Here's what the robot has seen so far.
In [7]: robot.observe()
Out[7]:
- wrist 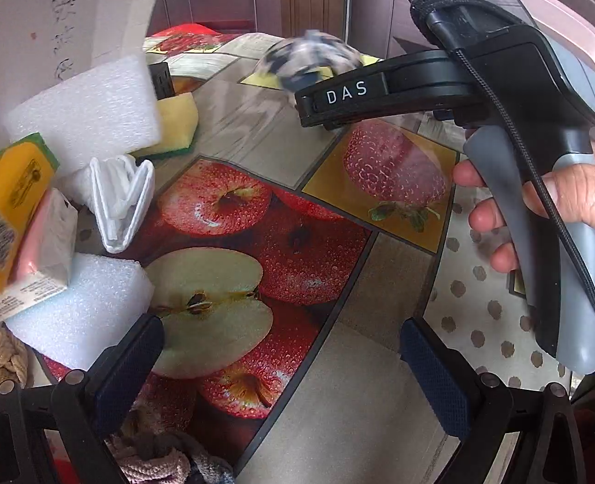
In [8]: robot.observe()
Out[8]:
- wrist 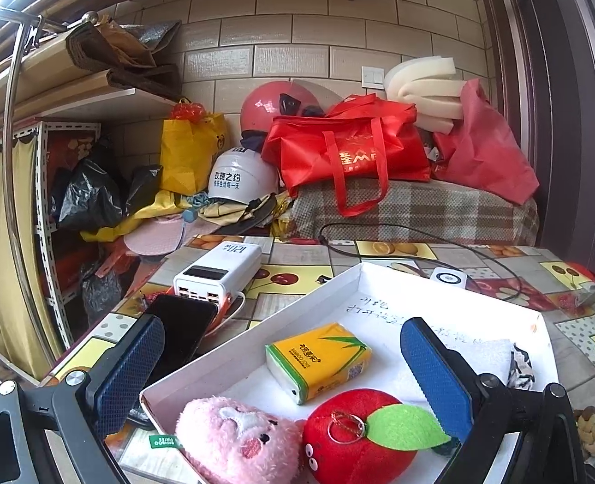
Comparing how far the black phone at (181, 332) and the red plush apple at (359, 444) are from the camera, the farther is the black phone.
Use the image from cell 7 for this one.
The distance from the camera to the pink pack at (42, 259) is 78mm.
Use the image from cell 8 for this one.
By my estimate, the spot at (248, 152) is 761mm from the camera.
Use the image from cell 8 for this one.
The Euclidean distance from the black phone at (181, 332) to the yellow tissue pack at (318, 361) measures 127mm.
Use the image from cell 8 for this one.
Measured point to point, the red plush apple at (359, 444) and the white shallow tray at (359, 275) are 257mm apart.
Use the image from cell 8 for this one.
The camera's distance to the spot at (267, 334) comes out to 229mm.
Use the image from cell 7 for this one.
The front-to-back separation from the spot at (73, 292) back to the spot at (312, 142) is 87mm.
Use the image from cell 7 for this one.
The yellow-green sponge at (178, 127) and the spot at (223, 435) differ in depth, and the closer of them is the spot at (223, 435).
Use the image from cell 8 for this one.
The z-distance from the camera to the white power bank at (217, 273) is 324mm.
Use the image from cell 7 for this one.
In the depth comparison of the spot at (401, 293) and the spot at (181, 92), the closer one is the spot at (401, 293).
